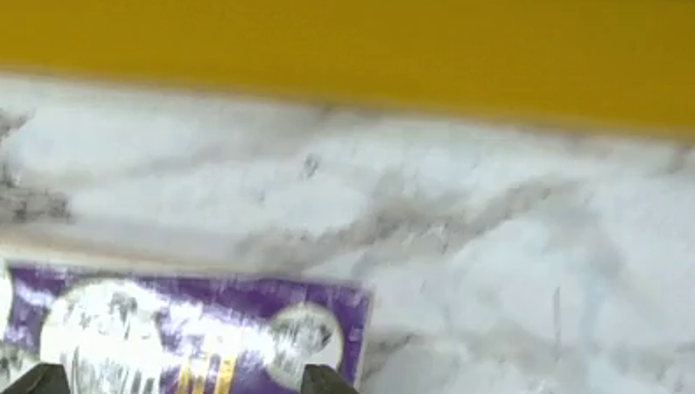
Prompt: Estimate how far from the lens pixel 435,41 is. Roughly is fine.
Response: 32 cm

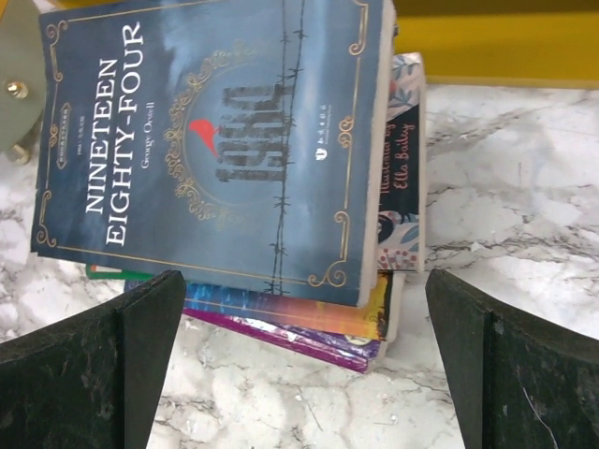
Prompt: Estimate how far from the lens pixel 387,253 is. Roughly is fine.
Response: 22 cm

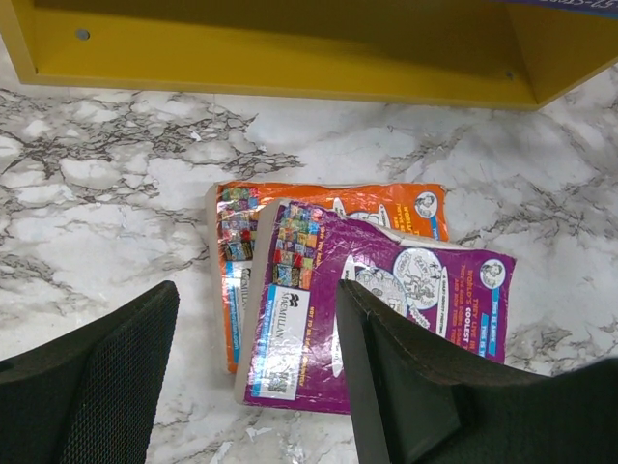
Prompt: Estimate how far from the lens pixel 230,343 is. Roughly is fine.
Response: 27 cm

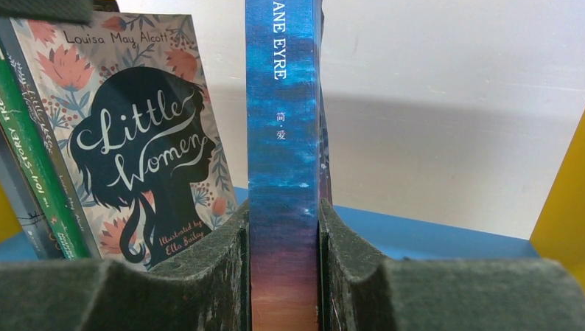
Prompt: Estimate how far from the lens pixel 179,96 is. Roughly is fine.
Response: 28 cm

